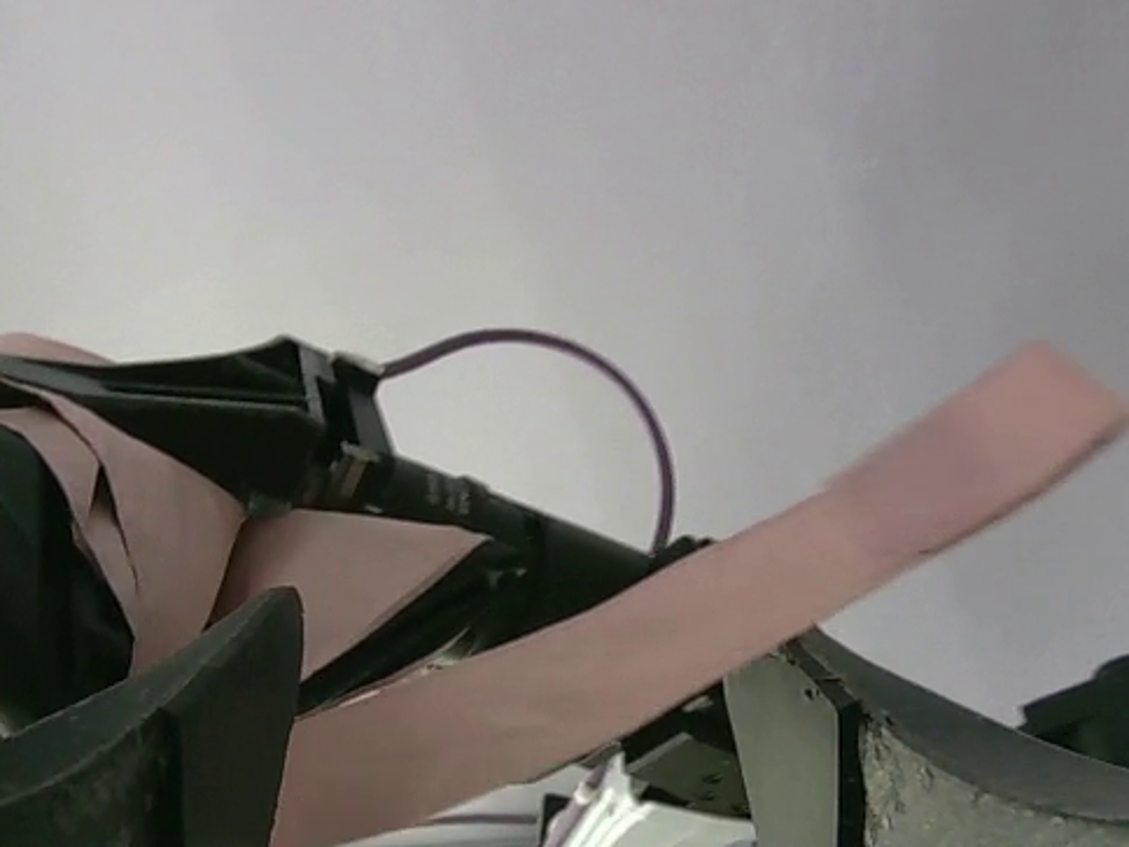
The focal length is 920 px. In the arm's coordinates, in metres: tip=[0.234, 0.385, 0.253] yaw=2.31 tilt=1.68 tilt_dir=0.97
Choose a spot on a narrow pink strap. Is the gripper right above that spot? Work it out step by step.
Narrow pink strap: at (670, 628)
Where the gripper would land: (869, 555)
Offset right in the image ≈ -0.002 m
Offset up in the image ≈ 0.008 m, after correcting for the viewing angle (in raw pixels, the point is below the landing spot)
Image right, in the arm's axes = (cos(yaw), sin(yaw)) = (cos(2.31), sin(2.31)) = (-0.674, 0.739)
Image up, in the arm's axes = (-sin(yaw), cos(yaw)) = (-0.739, -0.674)
Move = offset right · image right + offset up · image up = -0.002 · (-0.674, 0.739) + 0.008 · (-0.739, -0.674) = (-0.005, -0.007) m
Target = tip + move = (0.234, 0.385) + (-0.005, -0.007) = (0.229, 0.378) m
Distance to move = √((-0.005)² + (-0.007)²) = 0.009 m
Lined up (within 0.02 m)? 0.009 < 0.02, so yes
